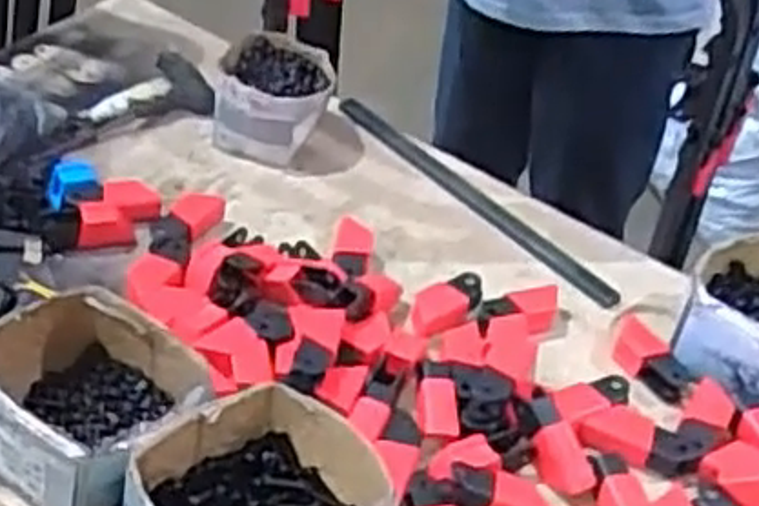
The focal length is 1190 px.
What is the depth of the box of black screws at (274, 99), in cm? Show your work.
Endpoints: (272, 32), (272, 167)
Actual size ≈ 13.7 cm
Size in the image = 167 − 32 = 135 px
Distance from the camera = focal length × actual size / size in the image = 1190 × 13.7 / 135 = 120.8 cm
